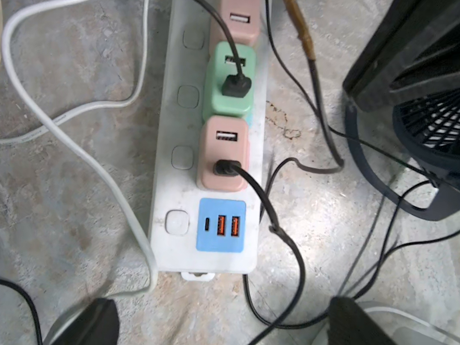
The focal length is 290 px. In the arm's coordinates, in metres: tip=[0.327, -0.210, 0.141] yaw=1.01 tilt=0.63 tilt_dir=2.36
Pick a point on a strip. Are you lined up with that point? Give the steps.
Strip: at (173, 135)
Where the gripper would land, going straight down: (199, 249)
Gap right in the image ≈ -0.019 m
Gap up in the image ≈ 0.072 m
Image right, in the arm's axes = (cos(yaw), sin(yaw)) = (cos(1.01), sin(1.01)) = (0.532, 0.847)
Image up, in the arm's axes = (-sin(yaw), cos(yaw)) = (-0.847, 0.532)
Move = gap right × image right + gap up × image up = -0.019 × (0.532, 0.847) + 0.072 × (-0.847, 0.532) = (-0.071, 0.022) m
Goal = tip + move = (0.327, -0.210) + (-0.071, 0.022) = (0.256, -0.188) m
Distance to move = √((-0.071)² + 0.022²) = 0.074 m
Lined up (within 0.02 m)? 0.074 ≥ 0.02, so no
